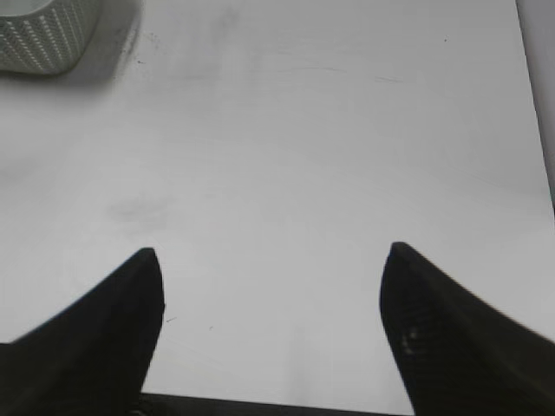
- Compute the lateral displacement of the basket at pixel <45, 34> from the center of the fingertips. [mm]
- Left: 178 mm
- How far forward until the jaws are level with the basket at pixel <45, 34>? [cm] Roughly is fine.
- 27 cm
